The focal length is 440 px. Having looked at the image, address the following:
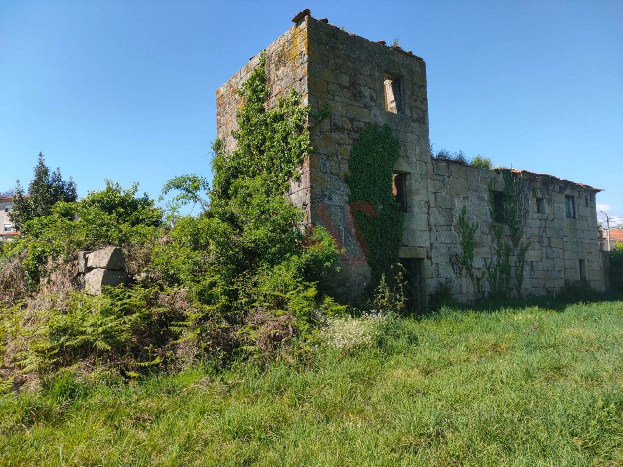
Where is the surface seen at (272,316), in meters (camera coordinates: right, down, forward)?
(-0.57, 1.21, 6.41)

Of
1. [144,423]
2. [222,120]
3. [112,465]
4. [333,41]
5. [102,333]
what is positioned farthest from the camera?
[222,120]

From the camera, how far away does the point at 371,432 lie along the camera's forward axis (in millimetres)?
4047

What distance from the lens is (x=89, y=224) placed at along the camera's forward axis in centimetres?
831

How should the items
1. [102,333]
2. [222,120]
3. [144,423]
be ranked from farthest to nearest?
[222,120]
[102,333]
[144,423]

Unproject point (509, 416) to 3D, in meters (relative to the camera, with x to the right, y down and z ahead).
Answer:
(1.92, 1.78, 4.28)

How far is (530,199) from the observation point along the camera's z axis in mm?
13852

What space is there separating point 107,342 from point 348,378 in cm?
297

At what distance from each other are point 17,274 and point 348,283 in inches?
241

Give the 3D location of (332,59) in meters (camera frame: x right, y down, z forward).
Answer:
(0.45, -3.70, 9.34)

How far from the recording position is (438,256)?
10.7m

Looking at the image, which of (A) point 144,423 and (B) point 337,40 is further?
(B) point 337,40

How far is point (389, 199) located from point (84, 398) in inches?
277

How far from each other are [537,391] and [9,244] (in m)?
9.53

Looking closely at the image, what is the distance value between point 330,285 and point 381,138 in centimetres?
364

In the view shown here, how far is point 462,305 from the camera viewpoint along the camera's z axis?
33.8 ft

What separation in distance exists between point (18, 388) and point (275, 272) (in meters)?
3.76

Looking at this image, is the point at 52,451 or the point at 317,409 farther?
the point at 317,409

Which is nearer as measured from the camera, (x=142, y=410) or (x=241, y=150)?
(x=142, y=410)

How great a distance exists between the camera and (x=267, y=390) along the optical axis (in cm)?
497

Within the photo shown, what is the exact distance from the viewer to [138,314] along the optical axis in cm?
577

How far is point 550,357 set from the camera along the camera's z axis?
6.12 meters

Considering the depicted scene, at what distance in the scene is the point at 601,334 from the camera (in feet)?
24.4
